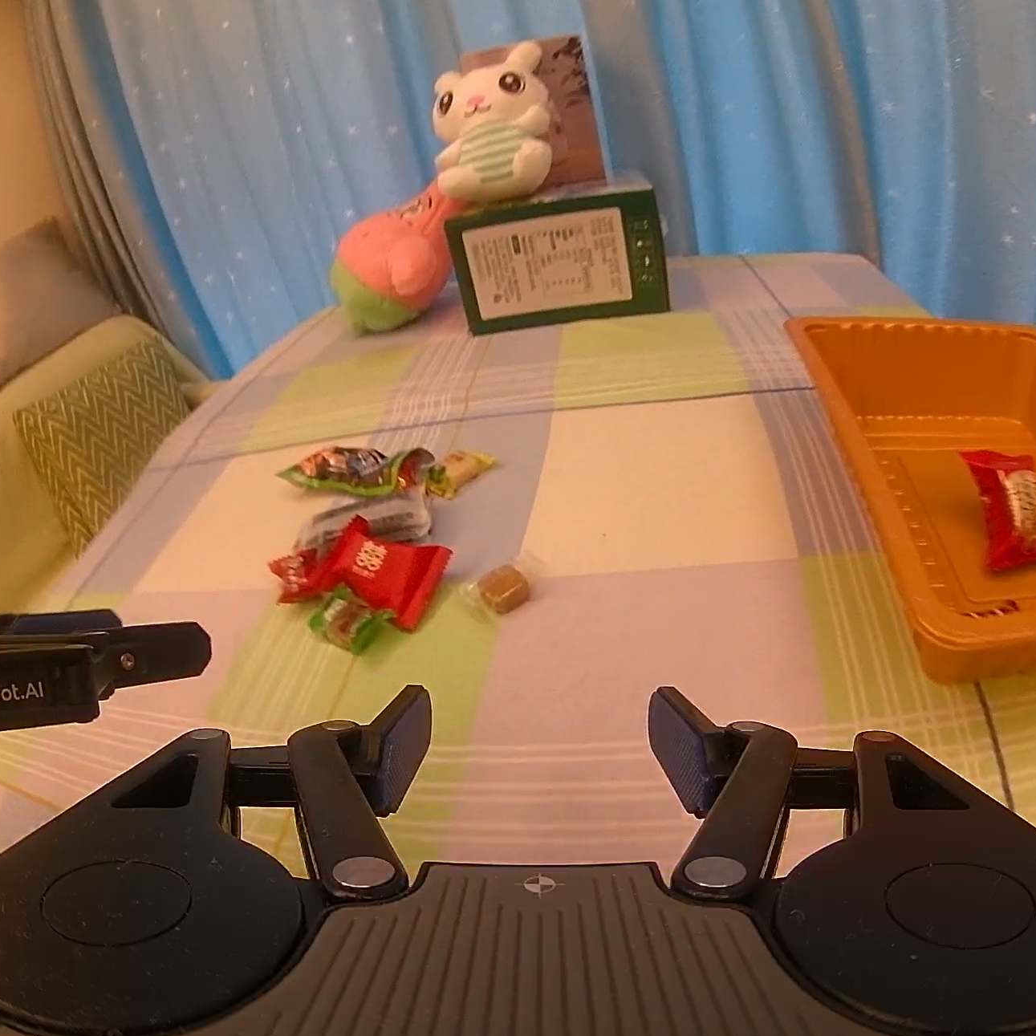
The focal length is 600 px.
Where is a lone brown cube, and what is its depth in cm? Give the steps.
Location: (505, 594)
Edges: (483, 603), (525, 575)
Apparent size = √((525 - 483)² + (603 - 575)²) = 50 px
Real size ≈ 2.4 cm
Distance from the camera = focal length × real size / apparent size = 600 × 2.4 / 50 = 28.8 cm
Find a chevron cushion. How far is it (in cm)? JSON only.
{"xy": [99, 433], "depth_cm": 99.2}
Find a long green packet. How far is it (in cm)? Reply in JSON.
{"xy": [348, 468], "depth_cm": 38.6}
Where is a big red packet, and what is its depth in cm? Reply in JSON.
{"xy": [379, 572], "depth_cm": 29.7}
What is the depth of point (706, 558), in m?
0.292
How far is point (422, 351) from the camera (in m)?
0.570
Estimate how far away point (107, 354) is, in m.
1.057
